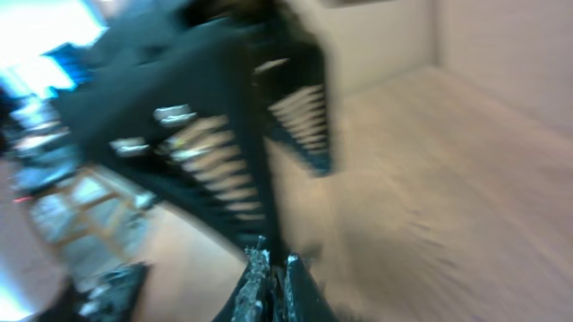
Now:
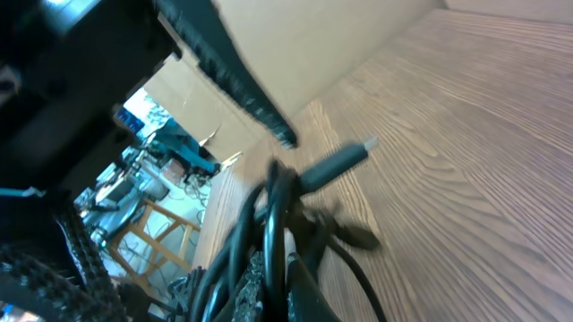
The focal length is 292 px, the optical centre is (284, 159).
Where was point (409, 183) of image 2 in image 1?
[385, 231]
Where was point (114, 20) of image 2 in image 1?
moved
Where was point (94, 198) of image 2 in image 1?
[18, 143]
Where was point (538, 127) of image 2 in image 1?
[511, 211]
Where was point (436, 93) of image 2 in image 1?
[422, 148]
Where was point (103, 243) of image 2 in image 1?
[16, 200]
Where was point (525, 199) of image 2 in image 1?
[492, 277]
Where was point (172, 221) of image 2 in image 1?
[105, 191]
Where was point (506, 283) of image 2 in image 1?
out of view
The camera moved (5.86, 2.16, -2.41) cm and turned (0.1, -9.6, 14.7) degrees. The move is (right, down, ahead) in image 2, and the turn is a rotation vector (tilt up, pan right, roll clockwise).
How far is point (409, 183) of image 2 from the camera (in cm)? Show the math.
Match in image 1: (385, 231)
Lens distortion: small
Corrected for the turn = (385, 231) rotated by (-0.1, 9.6, -14.7) degrees = (460, 201)
Parallax in x = 460 - 409 = 51 px
Pixels from centre = 460 - 284 = 176 px
Depth = (focal length × move right - pixels from centre × move ahead) / parallax = (292 × 5.86 - 176 × (-2.41)) / 51 = (1711.12 - (-424.16)) / 51 = 2135.28 / 51 = 41.9 cm
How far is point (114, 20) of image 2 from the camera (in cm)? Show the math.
Match in image 1: it moved, so can't triangulate
Estimated depth ≈ 10.6 cm
